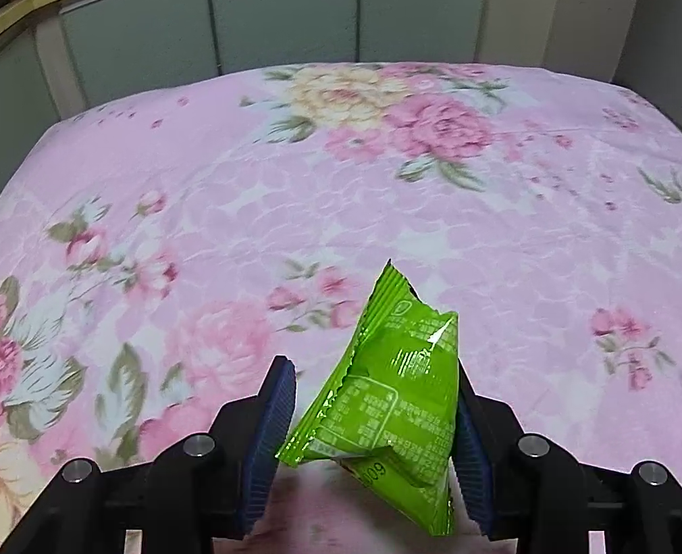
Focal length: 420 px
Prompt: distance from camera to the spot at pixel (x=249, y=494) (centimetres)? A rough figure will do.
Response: approx. 7 centimetres

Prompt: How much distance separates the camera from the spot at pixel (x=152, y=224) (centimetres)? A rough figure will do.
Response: approx. 22 centimetres

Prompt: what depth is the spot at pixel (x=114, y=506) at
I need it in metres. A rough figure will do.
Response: approx. 0.06 metres

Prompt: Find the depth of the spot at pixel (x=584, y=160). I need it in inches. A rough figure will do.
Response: approx. 10 inches

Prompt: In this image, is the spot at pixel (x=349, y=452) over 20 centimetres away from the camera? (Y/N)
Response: N

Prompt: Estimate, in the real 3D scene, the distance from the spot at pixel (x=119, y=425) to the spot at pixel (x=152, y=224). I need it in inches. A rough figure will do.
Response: approx. 5 inches

